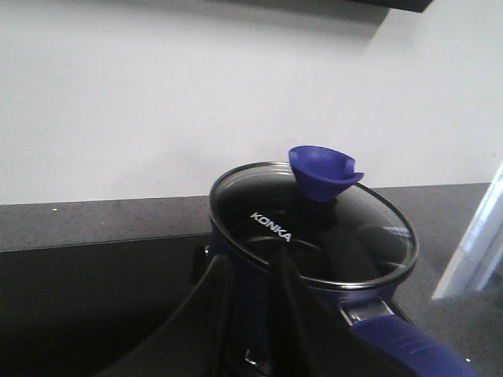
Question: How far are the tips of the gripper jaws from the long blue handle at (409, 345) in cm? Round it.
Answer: 14

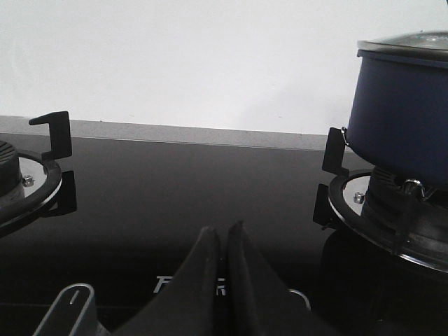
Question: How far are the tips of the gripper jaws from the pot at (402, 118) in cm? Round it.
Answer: 19

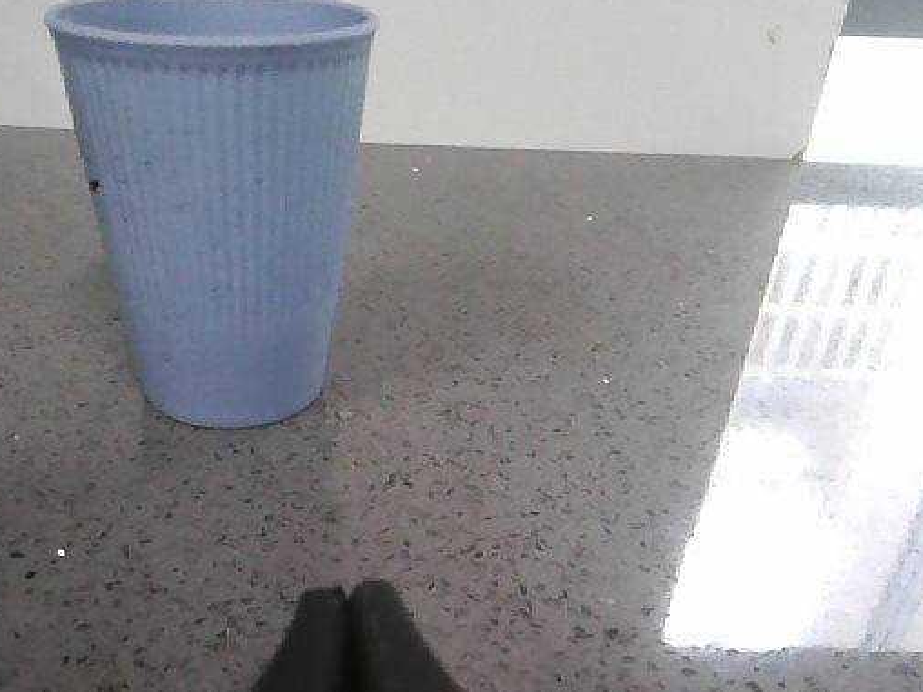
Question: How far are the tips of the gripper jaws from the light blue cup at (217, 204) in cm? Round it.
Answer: 13

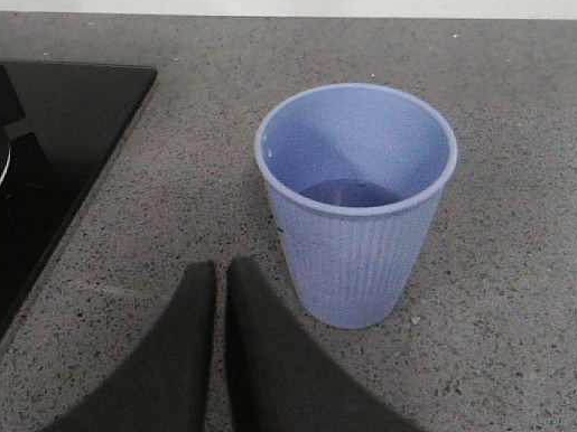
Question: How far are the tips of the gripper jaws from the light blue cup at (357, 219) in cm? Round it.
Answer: 10

